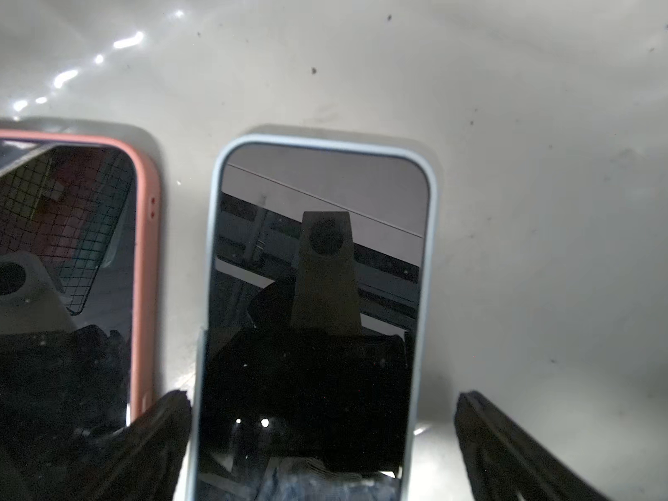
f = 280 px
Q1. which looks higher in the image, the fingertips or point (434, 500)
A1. In the image, the fingertips appear higher than point (434, 500).

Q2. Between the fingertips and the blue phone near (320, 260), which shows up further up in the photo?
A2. The blue phone near (320, 260) is further up in the photo.

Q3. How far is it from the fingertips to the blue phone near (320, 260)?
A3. The fingertips are 4.7 centimetres from the blue phone near (320, 260).

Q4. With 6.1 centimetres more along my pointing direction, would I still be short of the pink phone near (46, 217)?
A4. no

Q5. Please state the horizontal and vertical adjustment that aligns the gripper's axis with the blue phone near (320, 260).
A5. To center the blue phone near (320, 260) on the tool axis, the gripper moves 0.4 centimetres left and 4.0 centimetres up.

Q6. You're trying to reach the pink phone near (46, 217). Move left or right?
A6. left

